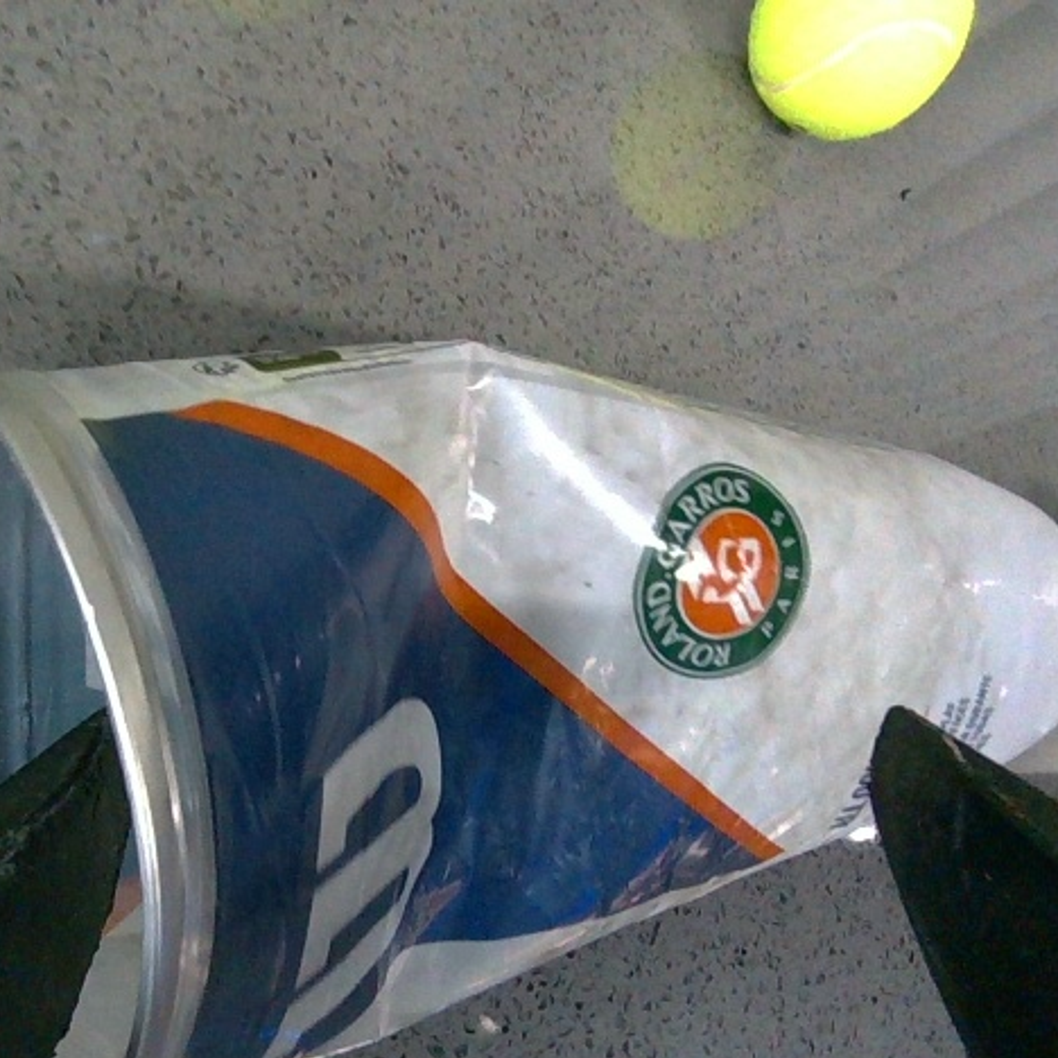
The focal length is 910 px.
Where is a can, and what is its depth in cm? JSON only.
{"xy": [455, 713], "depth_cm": 11.0}
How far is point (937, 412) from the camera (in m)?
0.332
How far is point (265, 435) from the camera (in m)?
0.100
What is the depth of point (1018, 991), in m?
0.080
